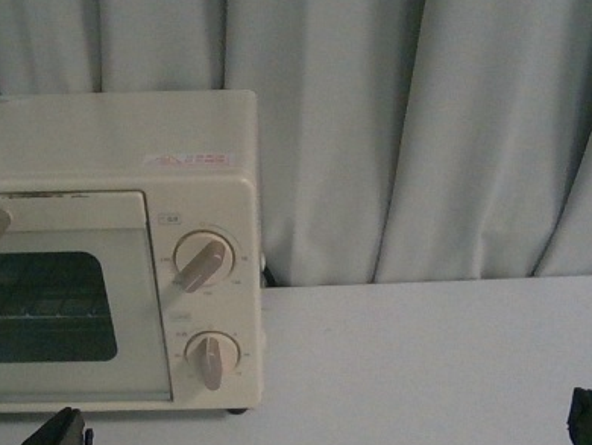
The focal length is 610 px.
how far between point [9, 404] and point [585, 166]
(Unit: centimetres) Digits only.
53.1
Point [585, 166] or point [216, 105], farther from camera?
point [585, 166]
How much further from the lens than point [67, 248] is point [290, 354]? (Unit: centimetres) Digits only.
17.0
